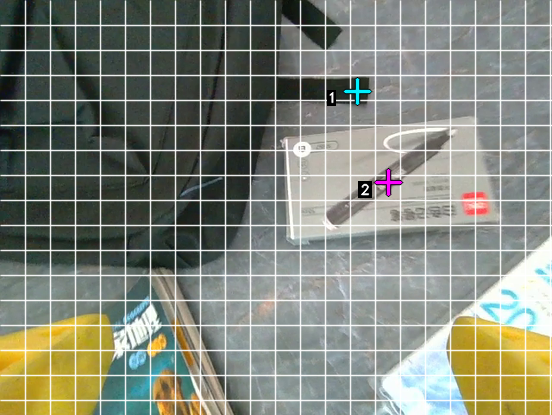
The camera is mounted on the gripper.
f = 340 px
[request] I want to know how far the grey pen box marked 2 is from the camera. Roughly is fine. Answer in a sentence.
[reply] The distance from the camera to the grey pen box marked 2 is 0.25 m.
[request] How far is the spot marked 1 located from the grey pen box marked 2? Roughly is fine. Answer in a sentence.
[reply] The vector from the spot marked 1 to the grey pen box marked 2 has a length of 0.11 m.
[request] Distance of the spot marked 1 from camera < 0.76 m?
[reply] yes
